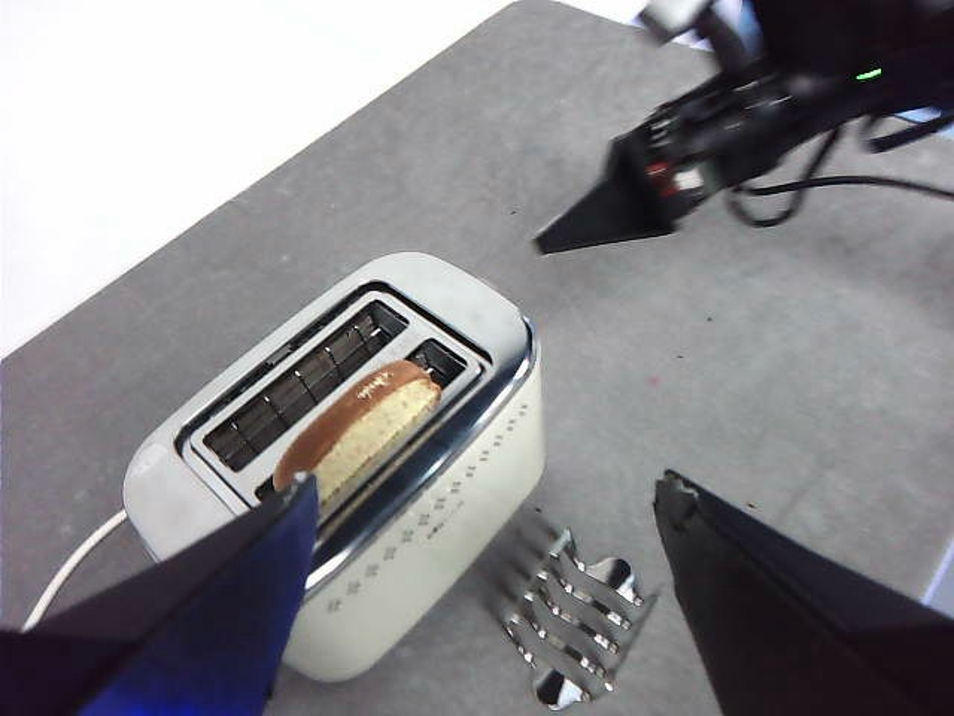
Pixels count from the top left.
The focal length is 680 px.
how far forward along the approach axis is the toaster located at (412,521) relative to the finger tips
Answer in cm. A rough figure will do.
Close to 21 cm.
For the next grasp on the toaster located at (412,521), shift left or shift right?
I'd say left.
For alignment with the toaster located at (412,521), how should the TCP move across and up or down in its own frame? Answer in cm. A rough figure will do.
You'd move 4 cm left and 15 cm down.
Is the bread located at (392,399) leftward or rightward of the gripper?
Left, no doubt.
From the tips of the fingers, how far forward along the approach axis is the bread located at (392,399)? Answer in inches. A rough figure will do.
That'd be 8 in.
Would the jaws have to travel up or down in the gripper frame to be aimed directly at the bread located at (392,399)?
It's down.
